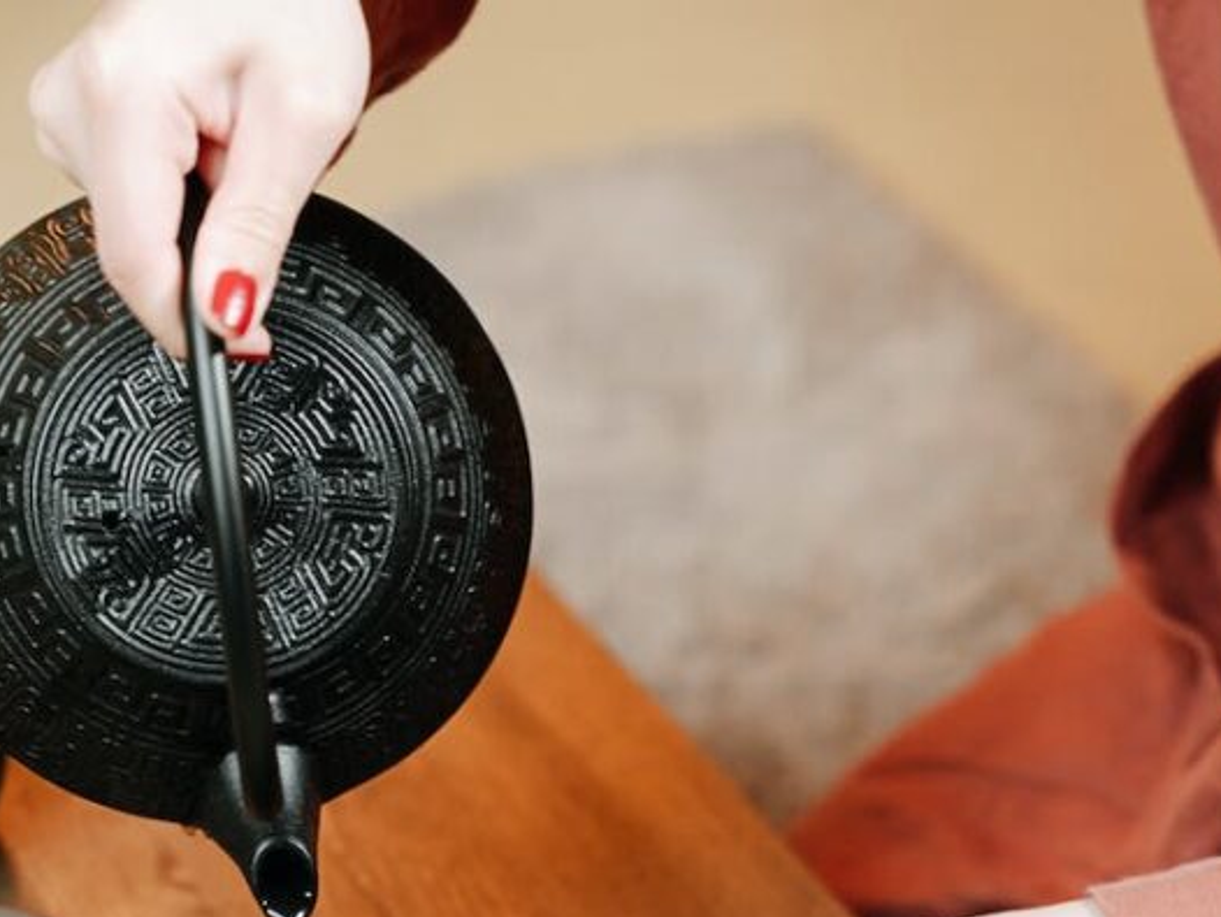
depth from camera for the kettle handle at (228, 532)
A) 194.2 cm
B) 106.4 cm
B
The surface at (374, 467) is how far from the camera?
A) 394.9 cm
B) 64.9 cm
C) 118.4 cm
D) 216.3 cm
C
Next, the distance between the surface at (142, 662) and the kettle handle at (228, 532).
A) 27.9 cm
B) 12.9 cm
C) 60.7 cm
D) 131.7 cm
B
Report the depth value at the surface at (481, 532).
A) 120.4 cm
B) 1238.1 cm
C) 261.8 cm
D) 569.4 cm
A
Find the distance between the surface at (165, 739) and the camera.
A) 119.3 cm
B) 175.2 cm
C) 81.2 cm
A
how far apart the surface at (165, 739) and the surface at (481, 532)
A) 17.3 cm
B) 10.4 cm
B
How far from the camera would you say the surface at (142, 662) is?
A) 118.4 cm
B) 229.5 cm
A
